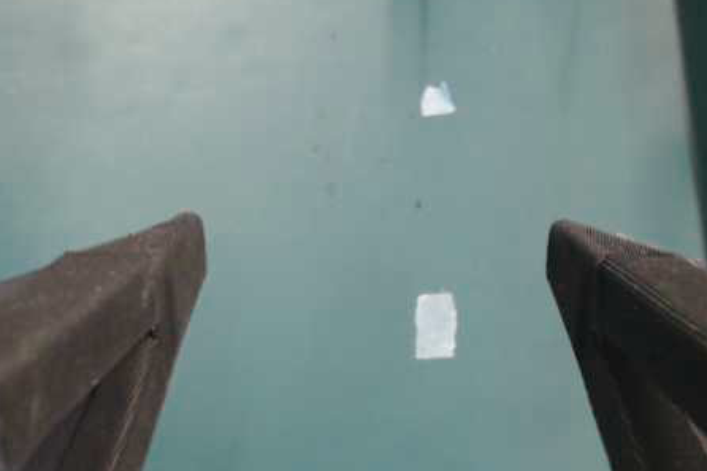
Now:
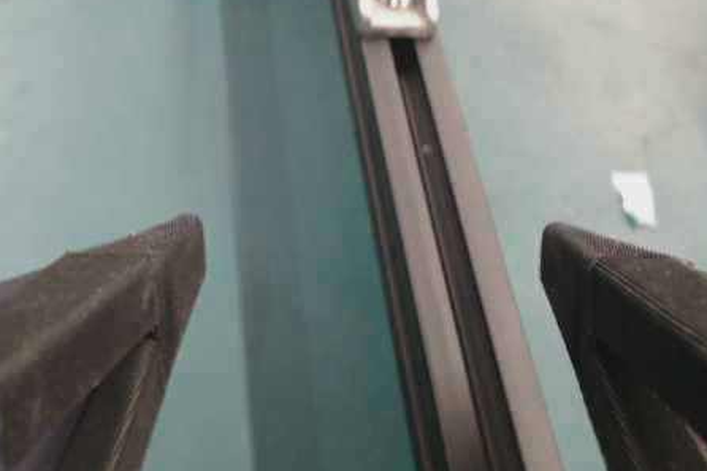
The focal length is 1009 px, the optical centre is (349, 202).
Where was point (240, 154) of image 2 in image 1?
[694, 97]
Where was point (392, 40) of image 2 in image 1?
out of view
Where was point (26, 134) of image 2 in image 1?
[519, 71]
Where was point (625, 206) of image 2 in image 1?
out of view
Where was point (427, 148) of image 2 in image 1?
out of view
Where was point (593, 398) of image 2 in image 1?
on the gripper
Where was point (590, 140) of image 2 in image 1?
out of view
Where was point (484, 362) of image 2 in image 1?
out of view
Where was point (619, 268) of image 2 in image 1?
on the gripper
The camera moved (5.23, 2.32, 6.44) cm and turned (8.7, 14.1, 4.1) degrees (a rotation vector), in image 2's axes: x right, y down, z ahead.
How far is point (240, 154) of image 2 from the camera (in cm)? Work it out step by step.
Match in image 1: (694, 97)
Lens distortion: small
With the camera's turn undone = (694, 97) rotated by (-8.7, -14.1, -4.1) degrees = (430, 238)
Shift in x = 430 - 240 = 190 px
Pixels from centre = 430 - 349 = 81 px
Depth = (focal length × move right - pixels from centre × move ahead) / shift = (1009 × 5.23 - 81 × 6.44) / 190 = (5277.07 - 521.64) / 190 = 4755.43 / 190 = 25.0 cm
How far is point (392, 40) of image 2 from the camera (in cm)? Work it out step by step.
Match in image 1: out of view, so can't triangulate
Depth by eye ≈ 23.9 cm
